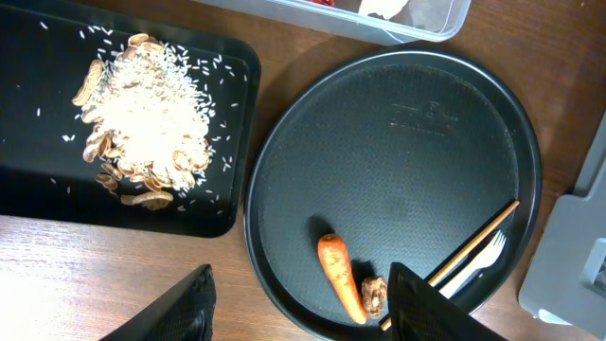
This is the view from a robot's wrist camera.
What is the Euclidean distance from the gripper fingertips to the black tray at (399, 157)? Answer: Close to 28.6 centimeters.
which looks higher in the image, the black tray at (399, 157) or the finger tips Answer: The black tray at (399, 157) is higher in the image.
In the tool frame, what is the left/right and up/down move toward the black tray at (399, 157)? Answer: Shift 11.0 centimeters to the right and 7.0 centimeters down.
